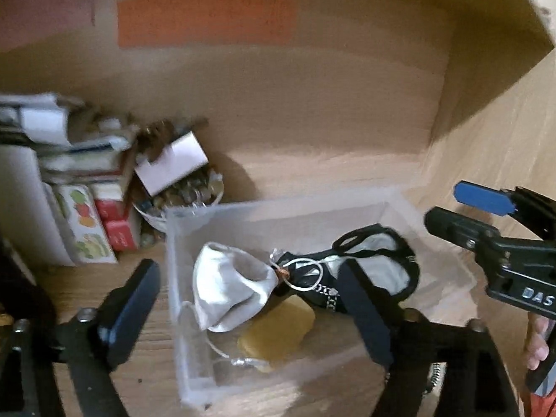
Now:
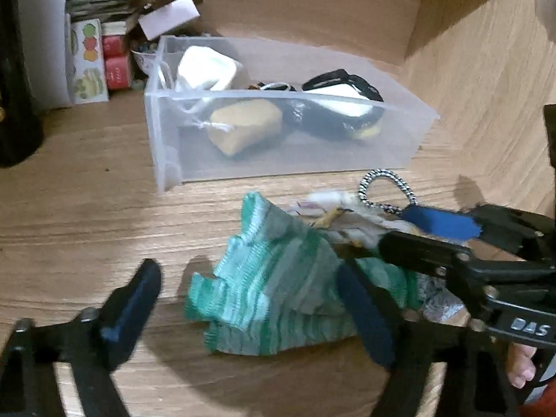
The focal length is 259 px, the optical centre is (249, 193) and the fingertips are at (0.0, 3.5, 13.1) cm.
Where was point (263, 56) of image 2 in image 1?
[285, 215]
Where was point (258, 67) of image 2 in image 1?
[280, 226]
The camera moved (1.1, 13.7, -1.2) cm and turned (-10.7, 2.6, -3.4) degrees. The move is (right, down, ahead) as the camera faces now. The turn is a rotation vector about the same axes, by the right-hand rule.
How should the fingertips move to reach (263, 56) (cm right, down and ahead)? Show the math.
Same point in image 1: (285, 215)
Lens distortion: too large to triangulate
Estimated depth ~ 27.5 cm
Right of the camera ~ 1.6 cm
Down from the camera ~ -16.3 cm
From the fingertips = (right, down, depth) - fingertips = (1.6, -16.3, 27.5) - (0.0, 3.5, 13.1) = (1.6, -19.8, 14.4) cm
If I closed now, would that point be between the fingertips? no
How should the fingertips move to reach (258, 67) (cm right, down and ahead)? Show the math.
Same point in image 1: (280, 226)
Lens distortion: too large to triangulate
Estimated depth ~ 28.5 cm
Right of the camera ~ 1.1 cm
Down from the camera ~ -15.2 cm
From the fingertips = (right, down, depth) - fingertips = (1.1, -15.2, 28.5) - (0.0, 3.5, 13.1) = (1.1, -18.7, 15.4) cm
If I closed now, would that point be between the fingertips? no
